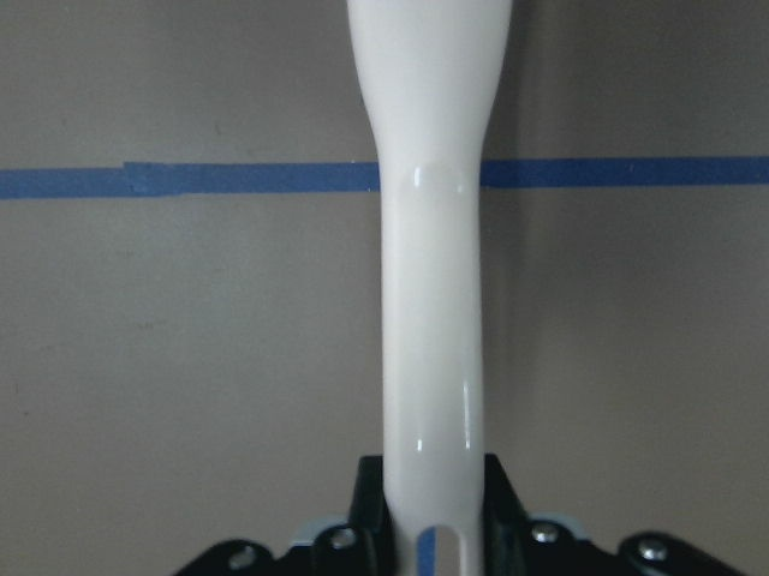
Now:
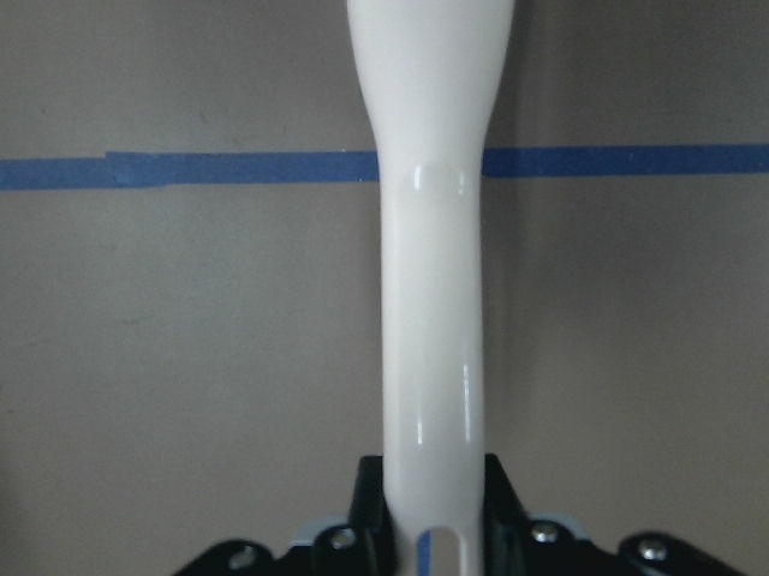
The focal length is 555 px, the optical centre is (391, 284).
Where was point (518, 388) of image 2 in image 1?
[521, 392]
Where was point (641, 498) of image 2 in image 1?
[641, 502]
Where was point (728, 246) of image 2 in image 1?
[726, 255]
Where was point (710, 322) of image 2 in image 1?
[709, 329]
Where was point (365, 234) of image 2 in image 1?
[373, 242]
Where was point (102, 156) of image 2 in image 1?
[120, 166]
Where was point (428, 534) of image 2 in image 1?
[430, 534]
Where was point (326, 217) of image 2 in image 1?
[335, 226]
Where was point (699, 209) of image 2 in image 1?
[698, 219]
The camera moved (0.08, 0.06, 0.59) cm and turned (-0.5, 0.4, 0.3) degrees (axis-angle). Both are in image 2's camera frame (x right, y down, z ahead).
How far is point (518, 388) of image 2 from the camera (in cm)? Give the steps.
Match in image 1: (521, 392)
Lens distortion: small
Corrected for the turn = (521, 392) rotated by (0.5, -0.4, -0.3) degrees = (517, 386)
Shift in y = 386 − 388 = -2 px, too small to triangulate
Estimated depth ≈ 21.4 cm
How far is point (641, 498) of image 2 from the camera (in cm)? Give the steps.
Match in image 1: (641, 502)
Lens distortion: small
Corrected for the turn = (641, 502) rotated by (0.5, -0.4, -0.3) degrees = (637, 494)
Shift in x = 637 − 641 = -4 px, too small to triangulate
Estimated depth ≈ 23.4 cm
